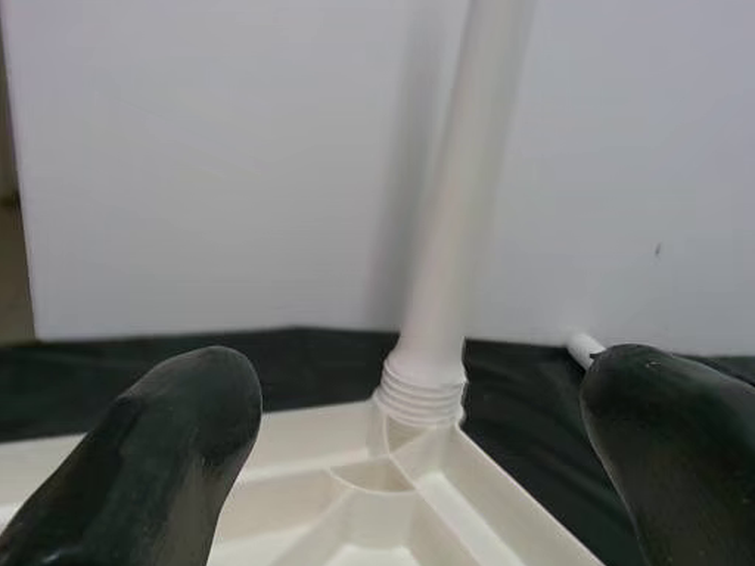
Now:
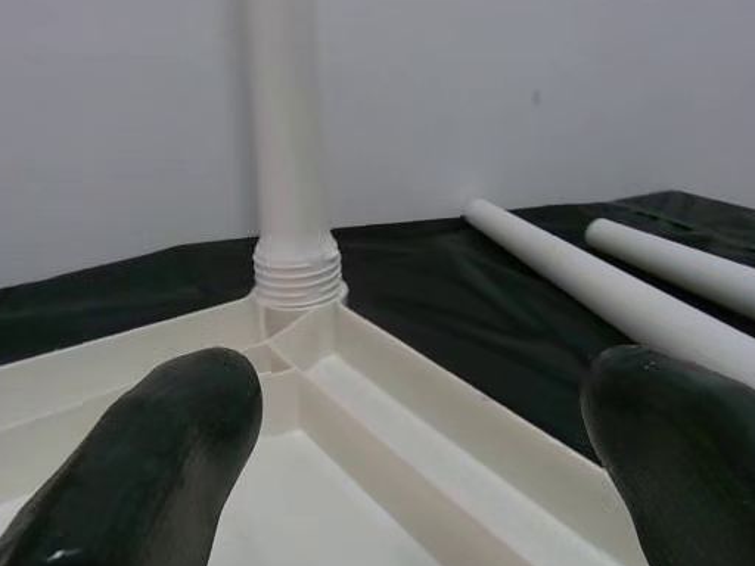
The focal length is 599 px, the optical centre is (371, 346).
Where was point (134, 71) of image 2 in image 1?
[304, 171]
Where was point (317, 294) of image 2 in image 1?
[438, 414]
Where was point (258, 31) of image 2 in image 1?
[443, 177]
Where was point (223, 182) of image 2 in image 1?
[355, 279]
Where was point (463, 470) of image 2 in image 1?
out of view
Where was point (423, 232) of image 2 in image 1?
[525, 356]
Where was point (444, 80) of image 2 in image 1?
[575, 222]
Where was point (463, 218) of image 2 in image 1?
[565, 349]
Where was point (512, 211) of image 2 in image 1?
hidden
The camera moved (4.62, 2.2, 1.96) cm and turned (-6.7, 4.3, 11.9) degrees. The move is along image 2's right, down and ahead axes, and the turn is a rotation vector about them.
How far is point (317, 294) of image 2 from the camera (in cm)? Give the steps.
Match in image 1: (438, 414)
Lens distortion: small
Without the rotation = (438, 414) rotated by (6.7, -4.3, -11.9) degrees = (398, 333)
Disparity in x = 398 - 317 = 81 px
Pixels from centre = 398 - 371 = 27 px
Depth = (focal length × move right - pixels from centre × move ahead) / disparity = (599 × 4.62 - 27 × 1.96) / 81 = (2767.38 - 52.92) / 81 = 2714.46 / 81 = 33.5 cm
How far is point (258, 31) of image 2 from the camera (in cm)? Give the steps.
Match in image 1: (443, 177)
Lens distortion: small
Without the rotation = (443, 177) rotated by (6.7, -4.3, -11.9) degrees = (355, 93)
Disparity in x = 355 - 258 = 97 px
Pixels from centre = 355 - 371 = -16 px
Depth = (focal length × move right - pixels from centre × move ahead) / disparity = (599 × 4.62 - (-16) × 1.96) / 97 = (2767.38 - (-31.36)) / 97 = 2798.74 / 97 = 28.9 cm
